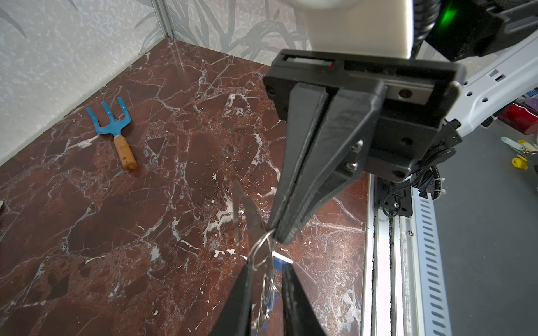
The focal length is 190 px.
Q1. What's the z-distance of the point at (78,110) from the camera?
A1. Close to 456 mm.

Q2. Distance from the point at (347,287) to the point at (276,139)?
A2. Best guess: 304 mm.

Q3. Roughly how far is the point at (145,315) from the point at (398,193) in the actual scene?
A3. They're about 474 mm apart.

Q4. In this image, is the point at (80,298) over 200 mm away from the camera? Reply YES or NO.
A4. YES

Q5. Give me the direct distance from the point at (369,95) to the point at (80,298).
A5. Somewhere around 426 mm.

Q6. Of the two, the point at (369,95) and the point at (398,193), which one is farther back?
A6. I'd go with the point at (398,193).

